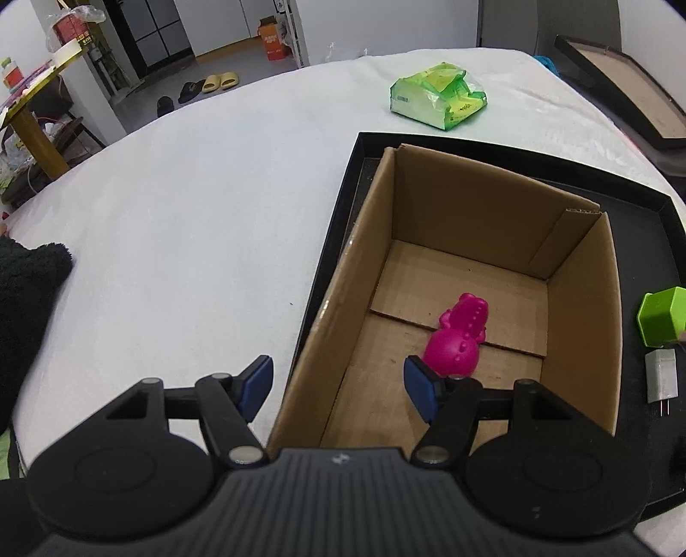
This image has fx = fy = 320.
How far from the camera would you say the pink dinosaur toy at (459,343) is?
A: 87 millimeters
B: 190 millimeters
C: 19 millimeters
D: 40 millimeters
B
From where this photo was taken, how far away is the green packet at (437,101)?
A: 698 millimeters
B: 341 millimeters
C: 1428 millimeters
B
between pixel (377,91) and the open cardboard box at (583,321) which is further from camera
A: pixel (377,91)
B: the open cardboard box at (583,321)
A
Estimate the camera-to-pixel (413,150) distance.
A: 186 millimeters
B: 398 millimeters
A
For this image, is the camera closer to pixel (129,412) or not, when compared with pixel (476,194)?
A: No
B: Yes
B
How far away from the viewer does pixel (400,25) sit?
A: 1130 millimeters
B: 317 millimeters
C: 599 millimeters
A
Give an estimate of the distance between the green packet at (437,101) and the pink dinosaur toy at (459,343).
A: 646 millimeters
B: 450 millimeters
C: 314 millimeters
C
